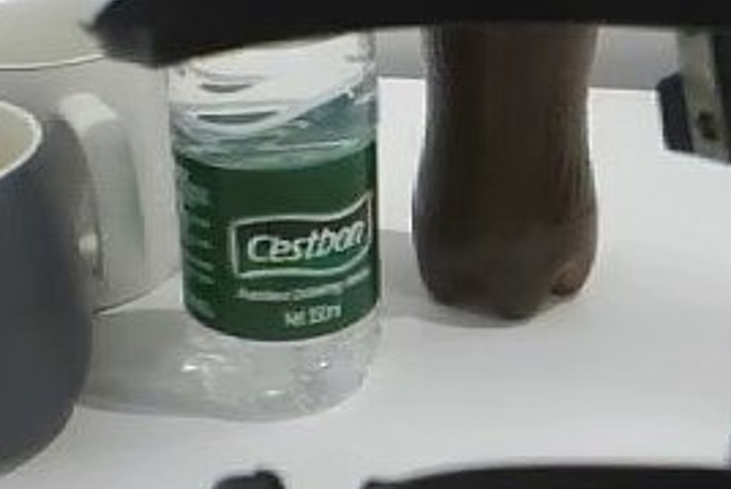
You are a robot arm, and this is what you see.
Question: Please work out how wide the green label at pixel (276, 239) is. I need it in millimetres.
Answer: 54 mm

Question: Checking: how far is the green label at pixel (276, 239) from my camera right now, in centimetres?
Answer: 36.1 cm, roughly.

